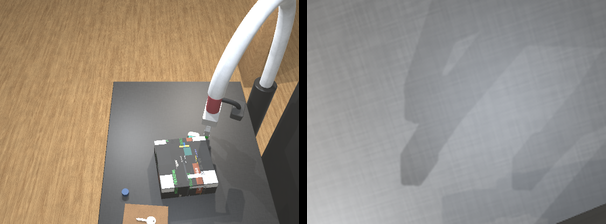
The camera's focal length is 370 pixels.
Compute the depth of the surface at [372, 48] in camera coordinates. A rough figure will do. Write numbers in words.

Sixteen centimetres

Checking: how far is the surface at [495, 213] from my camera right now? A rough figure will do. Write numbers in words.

Seventeen centimetres

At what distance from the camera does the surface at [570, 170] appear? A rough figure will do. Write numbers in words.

Seventeen centimetres

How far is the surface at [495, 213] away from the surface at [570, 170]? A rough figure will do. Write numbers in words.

Four centimetres

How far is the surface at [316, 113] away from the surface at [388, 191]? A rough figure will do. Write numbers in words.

Five centimetres

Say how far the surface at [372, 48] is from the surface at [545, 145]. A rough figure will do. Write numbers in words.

Nine centimetres

